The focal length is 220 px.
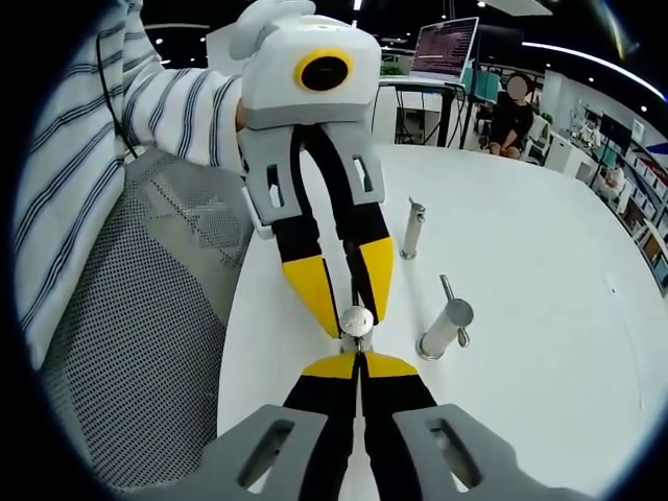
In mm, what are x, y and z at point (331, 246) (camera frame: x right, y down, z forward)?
(-19, -9, 247)

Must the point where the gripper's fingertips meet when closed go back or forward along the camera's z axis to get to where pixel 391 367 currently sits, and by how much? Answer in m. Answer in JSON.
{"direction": "back", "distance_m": 0.034}

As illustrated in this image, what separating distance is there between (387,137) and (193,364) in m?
1.97

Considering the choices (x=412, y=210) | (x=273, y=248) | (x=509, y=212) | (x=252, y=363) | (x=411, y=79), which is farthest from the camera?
(x=411, y=79)

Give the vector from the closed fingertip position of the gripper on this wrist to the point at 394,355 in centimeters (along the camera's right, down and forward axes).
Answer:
(3.2, 1.8, 3.6)

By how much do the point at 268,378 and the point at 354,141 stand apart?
0.18 m

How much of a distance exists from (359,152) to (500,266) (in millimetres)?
212

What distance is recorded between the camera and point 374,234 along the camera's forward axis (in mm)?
123

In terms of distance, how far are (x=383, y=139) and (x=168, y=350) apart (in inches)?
77.88

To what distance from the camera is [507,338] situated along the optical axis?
160 millimetres

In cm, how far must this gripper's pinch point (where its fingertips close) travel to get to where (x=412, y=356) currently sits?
6.2

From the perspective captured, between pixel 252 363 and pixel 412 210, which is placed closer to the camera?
pixel 252 363

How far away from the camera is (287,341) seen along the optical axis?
0.17m

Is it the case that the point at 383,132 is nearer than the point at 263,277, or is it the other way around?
the point at 263,277

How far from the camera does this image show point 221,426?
114 mm

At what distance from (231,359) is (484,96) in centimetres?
193.3

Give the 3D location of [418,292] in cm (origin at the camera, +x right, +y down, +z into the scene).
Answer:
(6.6, 3.6, 20.2)

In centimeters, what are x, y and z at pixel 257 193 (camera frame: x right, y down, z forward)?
(-4.7, -3.2, 10.5)

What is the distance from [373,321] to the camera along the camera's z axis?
0.12m

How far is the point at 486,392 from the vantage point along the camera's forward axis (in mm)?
129

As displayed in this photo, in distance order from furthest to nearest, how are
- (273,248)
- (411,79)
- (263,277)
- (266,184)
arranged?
(411,79) → (273,248) → (263,277) → (266,184)

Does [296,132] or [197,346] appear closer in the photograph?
[296,132]

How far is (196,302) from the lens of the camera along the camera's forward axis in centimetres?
18.4

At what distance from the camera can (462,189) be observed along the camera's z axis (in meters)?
0.34

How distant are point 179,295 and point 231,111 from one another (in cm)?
17.2

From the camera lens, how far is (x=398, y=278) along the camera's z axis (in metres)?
0.21

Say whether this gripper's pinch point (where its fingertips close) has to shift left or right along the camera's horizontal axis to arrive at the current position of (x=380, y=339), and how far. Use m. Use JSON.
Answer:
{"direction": "right", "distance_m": 0.022}
